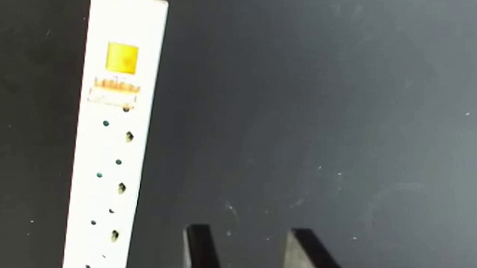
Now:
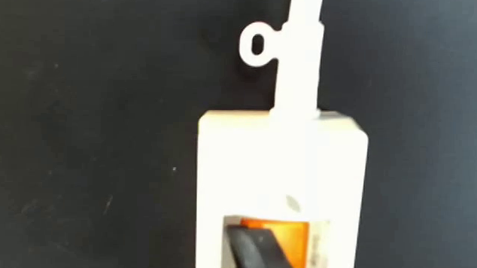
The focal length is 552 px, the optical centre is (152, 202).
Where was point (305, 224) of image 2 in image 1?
[137, 48]
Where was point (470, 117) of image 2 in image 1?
[227, 13]
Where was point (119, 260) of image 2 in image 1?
[49, 66]
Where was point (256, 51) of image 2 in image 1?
out of view
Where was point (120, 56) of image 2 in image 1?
out of view
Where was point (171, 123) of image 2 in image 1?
out of view
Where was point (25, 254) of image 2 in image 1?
out of view
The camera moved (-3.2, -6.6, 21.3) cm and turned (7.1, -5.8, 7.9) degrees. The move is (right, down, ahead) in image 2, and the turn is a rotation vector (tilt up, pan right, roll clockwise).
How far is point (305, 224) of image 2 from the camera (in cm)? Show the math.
In image 1: (137, 48)
Lens distortion: small
Without the rotation = (137, 48) rotated by (-7.1, 5.8, -7.9) degrees = (177, 119)
Shift in x = 177 − 305 = -128 px
Pixels from centre = 177 − 152 = 25 px
Depth = (focal length × move right − pixels from centre × move ahead) / shift = (552 × (-3.2) − 25 × 21.3) / (-128) = (-1766.4 − 532.5) / (-128) = -2298.9 / (-128) = 18.0 cm
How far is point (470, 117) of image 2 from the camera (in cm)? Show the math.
In image 1: (227, 13)
Lens distortion: small
Without the rotation = (227, 13) rotated by (-7.1, 5.8, -7.9) degrees = (259, 72)
Shift in x = 259 − 470 = -211 px
Pixels from centre = 259 − 152 = 107 px
Depth = (focal length × move right − pixels from centre × move ahead) / shift = (552 × (-3.2) − 107 × 21.3) / (-211) = (-1766.4 − 2279.1) / (-211) = -4045.5 / (-211) = 19.2 cm
